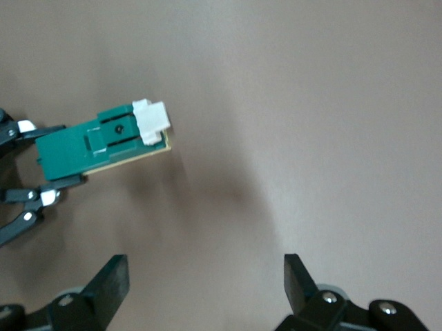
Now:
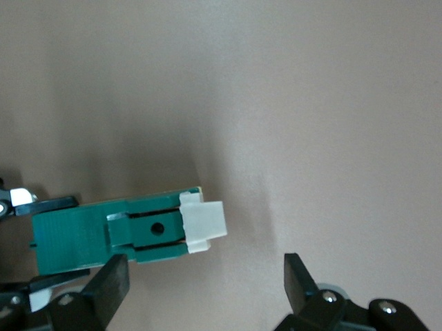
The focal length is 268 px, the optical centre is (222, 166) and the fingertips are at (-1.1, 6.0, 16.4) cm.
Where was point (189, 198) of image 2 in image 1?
[140, 104]
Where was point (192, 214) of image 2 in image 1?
[142, 114]
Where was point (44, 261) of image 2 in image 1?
[48, 170]
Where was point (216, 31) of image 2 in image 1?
out of view
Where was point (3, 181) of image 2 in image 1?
[12, 118]
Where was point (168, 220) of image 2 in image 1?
[125, 121]
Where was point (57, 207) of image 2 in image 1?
[52, 131]
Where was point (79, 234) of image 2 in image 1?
[69, 147]
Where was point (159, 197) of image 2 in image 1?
[118, 106]
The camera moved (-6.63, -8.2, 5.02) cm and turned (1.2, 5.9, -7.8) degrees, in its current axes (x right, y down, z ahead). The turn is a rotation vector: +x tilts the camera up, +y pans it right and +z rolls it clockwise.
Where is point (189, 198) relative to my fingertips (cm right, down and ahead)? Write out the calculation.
Same point in image 1: (140, 104)
Lens distortion: small
With the camera's turn undone = (140, 104) rotated by (-1.2, -5.9, 7.8) degrees = (119, 95)
Shift in y = 95 - 198 = -103 px
Pixels from centre = 95 - 166 = -71 px
Depth = (focal length * move down - pixels from centre * move ahead) / shift = (268 * (-8.2) - (-71) * 5.02) / (-103) = (-2197.6 - (-356.42)) / (-103) = -1841.18 / (-103) = 17.9 cm
Right of the camera = (x - centre x) * depth / focal length = (189 - 222) * 17.9 / 268 = -2.2 cm
Down from the camera = (y - centre y) * depth / focal length = (198 - 166) * 17.9 / 268 = 2.1 cm
From the fingertips = (right, down, depth) - fingertips = (-2.2, 2.1, 17.9) - (-1.1, 6.0, 16.4) = (-1.1, -3.9, 1.5) cm
If I closed now, would that point be between the fingertips? no
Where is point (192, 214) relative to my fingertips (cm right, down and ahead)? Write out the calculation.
Same point in image 1: (142, 114)
Lens distortion: small
With the camera's turn undone = (142, 114) rotated by (-1.2, -5.9, 7.8) degrees = (119, 105)
Shift in y = 105 - 214 = -109 px
Pixels from centre = 105 - 166 = -61 px
Depth = (focal length * move down - pixels from centre * move ahead) / shift = (268 * (-8.2) - (-61) * 5.02) / (-109) = (-2197.6 - (-306.22)) / (-109) = -1891.38 / (-109) = 17.4 cm
Right of the camera = (x - centre x) * depth / focal length = (192 - 222) * 17.4 / 268 = -1.9 cm
Down from the camera = (y - centre y) * depth / focal length = (214 - 166) * 17.4 / 268 = 3.1 cm
From the fingertips = (right, down, depth) - fingertips = (-1.9, 3.1, 17.4) - (-1.1, 6.0, 16.4) = (-0.8, -2.9, 1.0) cm
If I closed now, would that point be between the fingertips? no
